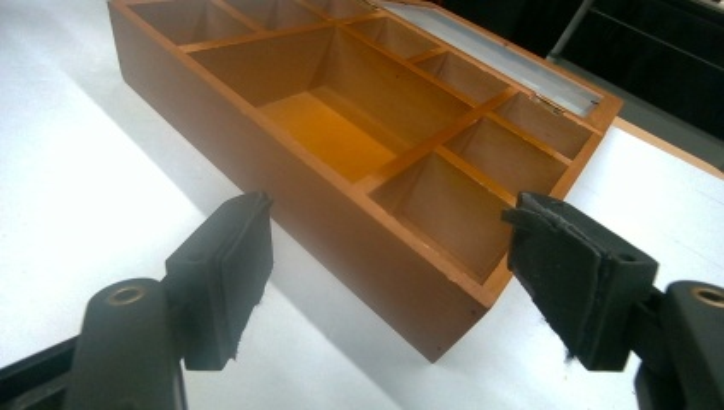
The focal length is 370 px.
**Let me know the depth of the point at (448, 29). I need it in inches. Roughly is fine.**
17

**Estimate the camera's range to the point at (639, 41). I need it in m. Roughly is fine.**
1.28

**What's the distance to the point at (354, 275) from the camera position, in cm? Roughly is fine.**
17

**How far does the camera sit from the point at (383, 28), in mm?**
308

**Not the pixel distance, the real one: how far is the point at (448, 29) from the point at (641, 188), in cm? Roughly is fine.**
26

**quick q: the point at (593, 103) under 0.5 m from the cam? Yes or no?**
Yes

